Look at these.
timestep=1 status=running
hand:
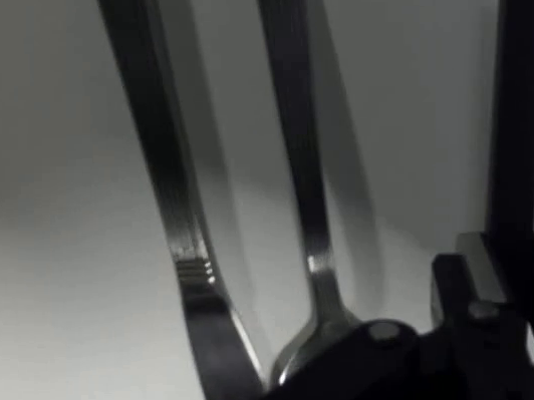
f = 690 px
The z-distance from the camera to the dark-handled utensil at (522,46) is 148 millimetres.
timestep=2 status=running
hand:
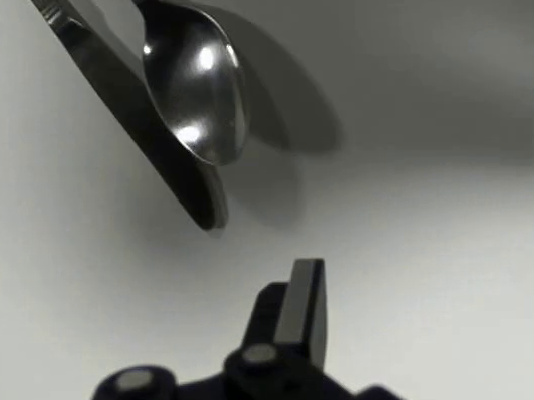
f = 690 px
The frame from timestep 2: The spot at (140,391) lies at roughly 111 millimetres from the camera.
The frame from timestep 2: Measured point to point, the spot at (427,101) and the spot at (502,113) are 27 millimetres apart.
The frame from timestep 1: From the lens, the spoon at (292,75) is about 173 millimetres away.
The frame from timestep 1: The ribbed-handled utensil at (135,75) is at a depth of 178 millimetres.
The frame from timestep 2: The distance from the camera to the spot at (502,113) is 232 millimetres.
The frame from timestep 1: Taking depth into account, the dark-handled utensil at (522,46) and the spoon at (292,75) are 56 millimetres apart.
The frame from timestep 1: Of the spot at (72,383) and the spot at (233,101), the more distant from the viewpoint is the spot at (72,383).
